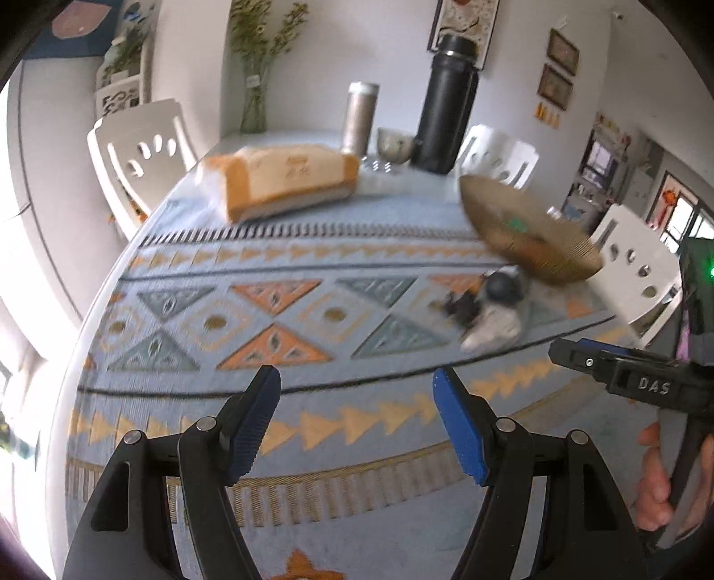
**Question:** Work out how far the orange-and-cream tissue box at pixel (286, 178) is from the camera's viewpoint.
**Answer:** I'd estimate 302 mm.

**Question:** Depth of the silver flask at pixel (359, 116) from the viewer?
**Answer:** Approximately 518 mm.

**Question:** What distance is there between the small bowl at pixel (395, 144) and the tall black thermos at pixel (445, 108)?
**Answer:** About 154 mm, straight-line.

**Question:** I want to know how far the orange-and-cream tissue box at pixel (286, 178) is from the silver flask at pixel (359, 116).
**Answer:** roughly 353 mm

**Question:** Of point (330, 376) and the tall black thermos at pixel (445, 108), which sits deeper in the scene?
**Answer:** It's the tall black thermos at pixel (445, 108).

